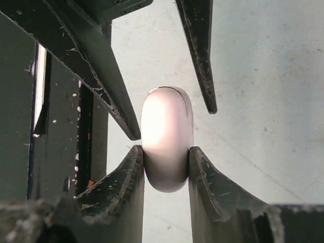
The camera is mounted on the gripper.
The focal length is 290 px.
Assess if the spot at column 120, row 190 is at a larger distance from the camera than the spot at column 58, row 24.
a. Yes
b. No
b. No
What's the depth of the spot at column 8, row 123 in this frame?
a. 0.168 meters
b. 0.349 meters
b. 0.349 meters
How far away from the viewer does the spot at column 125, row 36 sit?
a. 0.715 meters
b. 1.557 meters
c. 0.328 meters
c. 0.328 meters
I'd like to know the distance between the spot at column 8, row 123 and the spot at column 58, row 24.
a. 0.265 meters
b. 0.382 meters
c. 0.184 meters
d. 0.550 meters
a. 0.265 meters
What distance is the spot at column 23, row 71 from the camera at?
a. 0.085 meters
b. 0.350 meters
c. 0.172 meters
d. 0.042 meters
b. 0.350 meters
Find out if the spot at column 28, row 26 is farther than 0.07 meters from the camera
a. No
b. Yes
b. Yes
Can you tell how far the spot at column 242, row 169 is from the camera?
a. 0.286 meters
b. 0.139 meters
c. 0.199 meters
a. 0.286 meters
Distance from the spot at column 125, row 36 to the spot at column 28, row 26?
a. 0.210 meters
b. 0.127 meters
a. 0.210 meters
